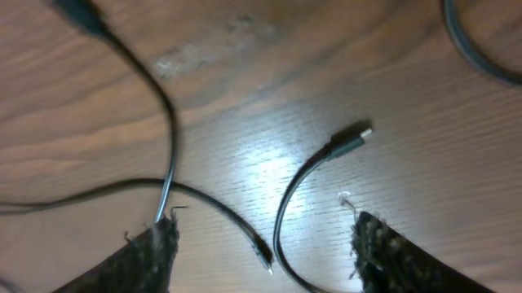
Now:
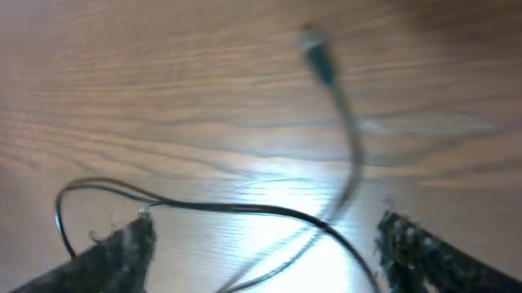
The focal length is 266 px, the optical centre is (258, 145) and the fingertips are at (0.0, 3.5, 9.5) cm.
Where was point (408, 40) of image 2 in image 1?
out of view
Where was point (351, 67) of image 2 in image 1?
[113, 2]
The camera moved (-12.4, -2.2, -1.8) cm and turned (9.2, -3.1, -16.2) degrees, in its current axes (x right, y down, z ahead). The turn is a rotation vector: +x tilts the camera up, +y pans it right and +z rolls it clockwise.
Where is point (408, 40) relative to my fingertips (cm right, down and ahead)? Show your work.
Match in image 1: out of view, so can't triangulate
Depth ≈ 18.0 cm
Right of the camera ≈ 10.3 cm
Down from the camera ≈ -7.2 cm
From the fingertips = (right, down, depth) - fingertips = (10.3, -7.2, 18.0) - (0.0, 3.5, 9.5) = (10.3, -10.7, 8.5) cm
Would the fingertips close on that exact spot? no
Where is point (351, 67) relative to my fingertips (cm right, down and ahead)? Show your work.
Match in image 1: (113, 2)
Lens distortion: small
Corrected for the turn = (113, 2) rotated by (-9.2, 3.1, 16.2) degrees = (176, 27)
Shift in x = 176 - 351 = -175 px
Pixels from centre = 176 - 258 = -82 px
Depth = (focal length · move right - pixels from centre · move ahead) / shift = (266 · (-12.4) - (-82) · (-1.8)) / (-175) = (-3298.4 - 147.6) / (-175) = -3446 / (-175) = 19.7 cm
Right of the camera = (x - centre x) · depth / focal length = (351 - 258) · 19.7 / 266 = 6.9 cm
Down from the camera = (y - centre y) · depth / focal length = (67 - 145) · 19.7 / 266 = -5.8 cm
From the fingertips = (right, down, depth) - fingertips = (6.9, -5.8, 19.7) - (0.0, 3.5, 9.5) = (6.9, -9.3, 10.2) cm
Would the fingertips close on that exact spot? no
